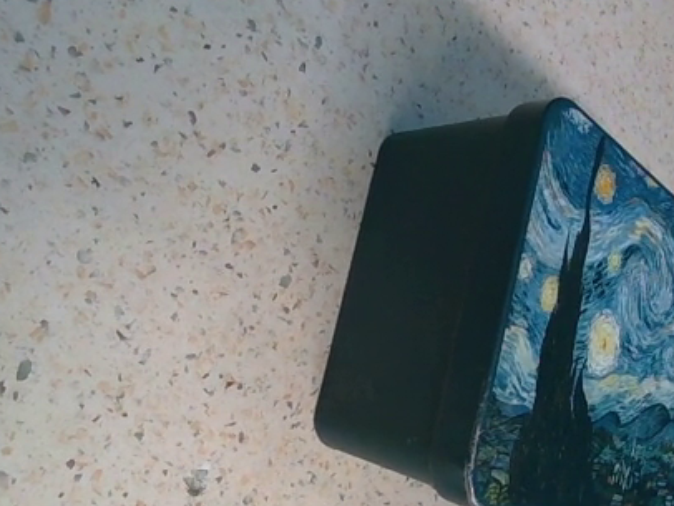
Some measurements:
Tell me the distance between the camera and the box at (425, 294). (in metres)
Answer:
0.207
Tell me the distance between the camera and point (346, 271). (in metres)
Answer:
0.241
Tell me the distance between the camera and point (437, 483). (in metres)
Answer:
0.181
